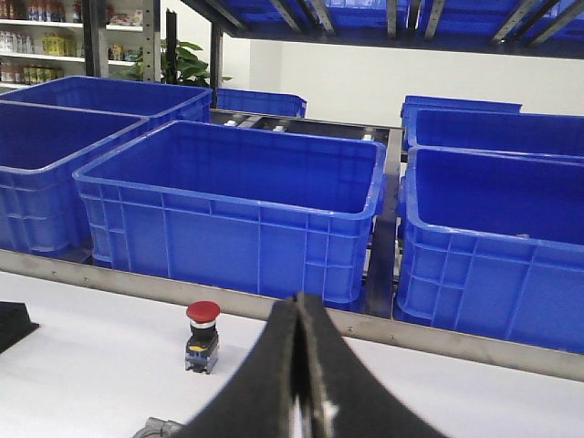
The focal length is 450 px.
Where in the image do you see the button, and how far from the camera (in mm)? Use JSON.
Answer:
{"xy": [203, 336], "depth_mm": 517}

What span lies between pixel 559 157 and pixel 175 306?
0.67 m

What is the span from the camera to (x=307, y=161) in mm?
863

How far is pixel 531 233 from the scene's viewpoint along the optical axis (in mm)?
816

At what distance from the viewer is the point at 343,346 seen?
8.8cm

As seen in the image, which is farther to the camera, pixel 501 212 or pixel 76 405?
pixel 501 212

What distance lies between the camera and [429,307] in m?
0.59

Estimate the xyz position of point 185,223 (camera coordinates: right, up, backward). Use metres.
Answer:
(-0.144, -0.020, -0.623)

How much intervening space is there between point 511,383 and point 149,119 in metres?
0.76

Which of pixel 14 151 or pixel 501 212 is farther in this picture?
pixel 14 151

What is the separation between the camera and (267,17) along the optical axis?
2.30 meters

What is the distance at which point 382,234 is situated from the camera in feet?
2.65

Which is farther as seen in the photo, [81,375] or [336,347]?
[81,375]

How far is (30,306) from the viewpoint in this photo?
25.19 inches

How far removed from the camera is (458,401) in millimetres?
513

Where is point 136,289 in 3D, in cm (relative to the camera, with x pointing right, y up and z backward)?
(-23.1, -12.3, -68.3)

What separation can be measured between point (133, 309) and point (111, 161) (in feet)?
0.78

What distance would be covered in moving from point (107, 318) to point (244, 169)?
1.297 ft
